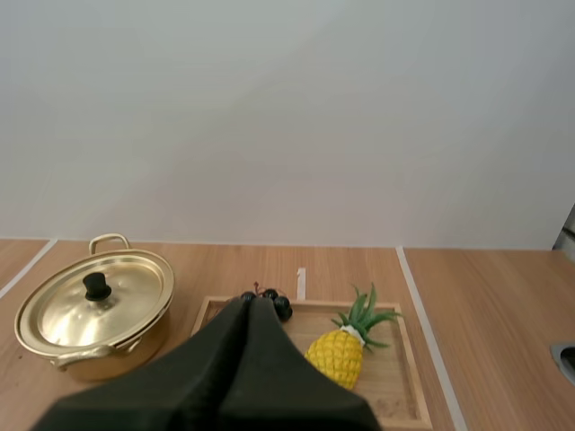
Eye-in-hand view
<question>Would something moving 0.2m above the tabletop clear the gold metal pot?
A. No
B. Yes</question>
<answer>B</answer>
